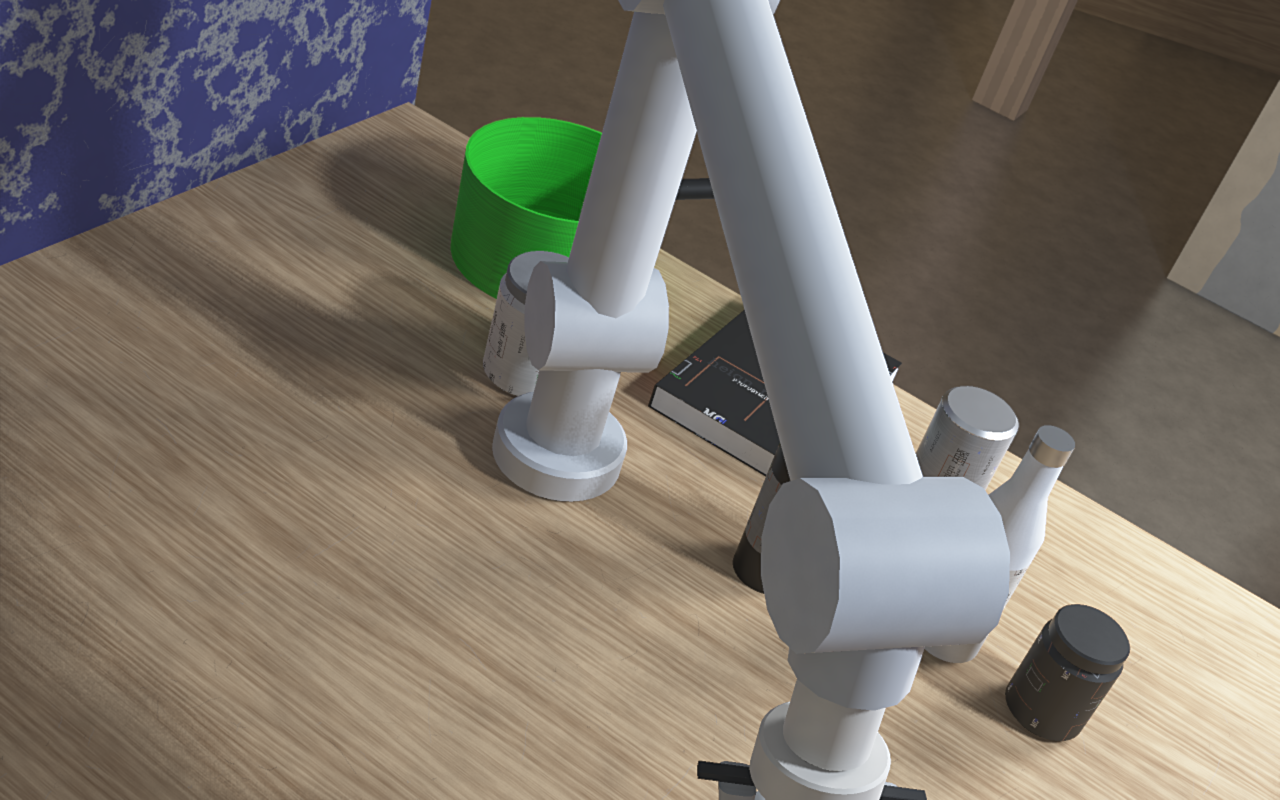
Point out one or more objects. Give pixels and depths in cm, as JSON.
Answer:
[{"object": "can", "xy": [967, 436], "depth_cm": 130.7}]

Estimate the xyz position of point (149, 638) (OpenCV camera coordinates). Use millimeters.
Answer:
(-355, 173, 1043)

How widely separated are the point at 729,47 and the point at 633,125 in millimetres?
161

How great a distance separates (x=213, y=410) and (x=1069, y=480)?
5.811 ft

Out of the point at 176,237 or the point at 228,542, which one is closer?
the point at 228,542

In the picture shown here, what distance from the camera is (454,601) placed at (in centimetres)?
114.1

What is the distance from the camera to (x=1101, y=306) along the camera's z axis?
10.200 ft

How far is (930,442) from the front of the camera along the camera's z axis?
4.404ft

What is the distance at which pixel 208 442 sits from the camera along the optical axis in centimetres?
121.0

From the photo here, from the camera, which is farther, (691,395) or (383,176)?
(383,176)

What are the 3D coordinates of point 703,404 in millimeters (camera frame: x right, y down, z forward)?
(60, 4, 1369)

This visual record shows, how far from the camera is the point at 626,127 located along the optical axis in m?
1.058

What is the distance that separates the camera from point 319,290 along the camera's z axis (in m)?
1.407

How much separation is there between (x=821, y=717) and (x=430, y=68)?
2650 millimetres

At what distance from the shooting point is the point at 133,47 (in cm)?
131.6

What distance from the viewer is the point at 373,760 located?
39.73 inches

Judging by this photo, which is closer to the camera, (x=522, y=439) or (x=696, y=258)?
(x=522, y=439)

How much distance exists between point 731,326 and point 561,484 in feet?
1.066
